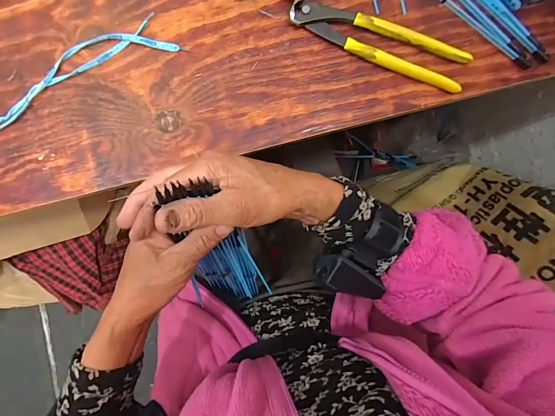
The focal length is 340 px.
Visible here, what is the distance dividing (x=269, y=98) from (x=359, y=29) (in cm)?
13.3

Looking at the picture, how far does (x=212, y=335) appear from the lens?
45.1 cm

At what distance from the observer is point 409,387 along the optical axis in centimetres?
24.7

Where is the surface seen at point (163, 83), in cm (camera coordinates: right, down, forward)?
(-13.4, -14.6, 37.3)

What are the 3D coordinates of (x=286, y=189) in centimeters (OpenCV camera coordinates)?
(0.6, -1.6, 27.1)

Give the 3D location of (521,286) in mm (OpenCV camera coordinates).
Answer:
(207, 65, 316)

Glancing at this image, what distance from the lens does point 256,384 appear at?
287 mm

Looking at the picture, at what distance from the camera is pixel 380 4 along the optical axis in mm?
395

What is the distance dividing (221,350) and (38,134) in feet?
1.110

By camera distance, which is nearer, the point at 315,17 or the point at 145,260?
the point at 145,260

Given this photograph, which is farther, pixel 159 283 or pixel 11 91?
pixel 11 91

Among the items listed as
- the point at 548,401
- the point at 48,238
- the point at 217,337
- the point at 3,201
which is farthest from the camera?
the point at 48,238

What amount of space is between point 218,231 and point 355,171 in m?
0.954

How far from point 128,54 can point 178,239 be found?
0.239 meters

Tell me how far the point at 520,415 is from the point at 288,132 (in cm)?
29.1

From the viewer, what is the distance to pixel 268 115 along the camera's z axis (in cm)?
37.7

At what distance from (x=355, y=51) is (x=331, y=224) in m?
0.209

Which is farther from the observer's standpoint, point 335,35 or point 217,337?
point 217,337

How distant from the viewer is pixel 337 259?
304 millimetres

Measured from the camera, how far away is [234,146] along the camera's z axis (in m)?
0.375

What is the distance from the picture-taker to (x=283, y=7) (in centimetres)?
38.3

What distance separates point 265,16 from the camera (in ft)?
1.251

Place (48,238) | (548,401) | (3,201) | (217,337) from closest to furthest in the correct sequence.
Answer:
(548,401)
(3,201)
(217,337)
(48,238)
